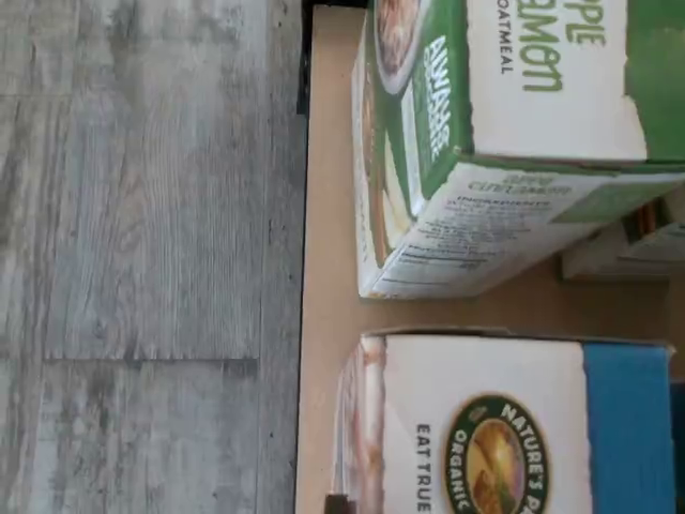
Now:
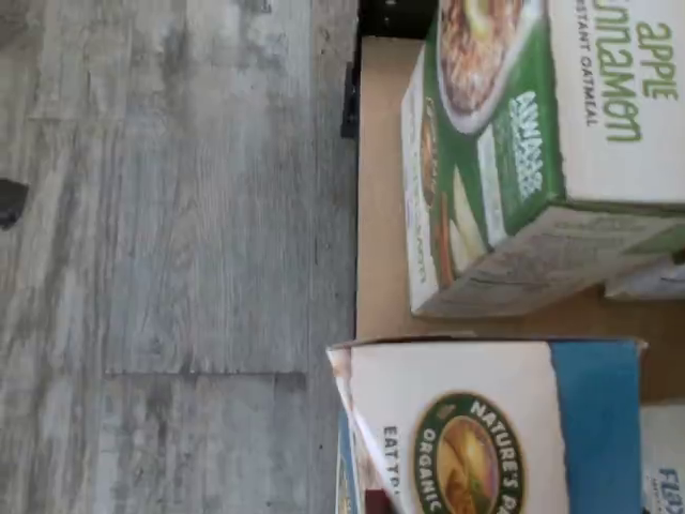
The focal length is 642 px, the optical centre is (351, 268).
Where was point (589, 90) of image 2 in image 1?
[505, 34]
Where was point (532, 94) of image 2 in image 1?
[443, 38]
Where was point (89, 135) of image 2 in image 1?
[32, 110]
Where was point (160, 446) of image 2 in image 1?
[101, 434]
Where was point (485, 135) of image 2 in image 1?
[407, 93]
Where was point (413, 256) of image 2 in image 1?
[359, 234]
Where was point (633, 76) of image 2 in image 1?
[555, 19]
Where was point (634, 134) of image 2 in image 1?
[553, 83]
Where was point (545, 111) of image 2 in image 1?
[454, 56]
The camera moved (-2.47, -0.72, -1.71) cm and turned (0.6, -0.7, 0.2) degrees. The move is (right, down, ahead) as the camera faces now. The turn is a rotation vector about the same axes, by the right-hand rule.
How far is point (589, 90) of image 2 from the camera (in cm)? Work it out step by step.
Same point in image 1: (505, 34)
Lens distortion: small
Corrected for the turn = (505, 34) rotated by (-0.6, 0.7, -0.2) degrees = (512, 40)
Shift in x = 512 - 589 = -77 px
Pixels from centre = 512 - 351 = 161 px
Depth = (focal length * move right - pixels from centre * move ahead) / shift = (642 * (-2.47) - 161 * (-1.71)) / (-77) = (-1585.74 - (-275.31)) / (-77) = -1310.43 / (-77) = 17.0 cm
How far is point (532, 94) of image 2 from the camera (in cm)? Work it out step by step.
Same point in image 1: (443, 38)
Lens distortion: small
Corrected for the turn = (443, 38) rotated by (-0.6, 0.7, -0.2) degrees = (450, 45)
Shift in x = 450 - 532 = -82 px
Pixels from centre = 450 - 351 = 99 px
Depth = (focal length * move right - pixels from centre * move ahead) / shift = (642 * (-2.47) - 99 * (-1.71)) / (-82) = (-1585.74 - (-169.29)) / (-82) = -1416.45 / (-82) = 17.3 cm
